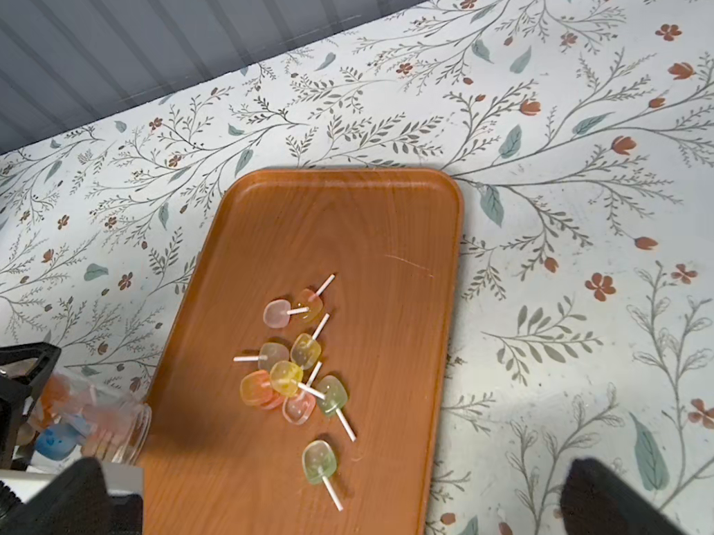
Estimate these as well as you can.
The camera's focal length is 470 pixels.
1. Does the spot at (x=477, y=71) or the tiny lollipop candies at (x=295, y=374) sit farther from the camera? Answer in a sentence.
The spot at (x=477, y=71) lies farther out.
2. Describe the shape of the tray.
rectangle with rounded corners
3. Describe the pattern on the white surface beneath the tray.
leafy branches and flowers
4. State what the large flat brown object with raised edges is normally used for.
carrying or serving items
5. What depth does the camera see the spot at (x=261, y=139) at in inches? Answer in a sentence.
It's 18.2 inches away.
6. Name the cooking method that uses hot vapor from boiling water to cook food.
steaming
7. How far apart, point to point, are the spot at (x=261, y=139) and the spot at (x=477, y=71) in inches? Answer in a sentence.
The distance is about 8.5 inches.
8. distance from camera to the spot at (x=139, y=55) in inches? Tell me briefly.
Close to 20.3 inches.
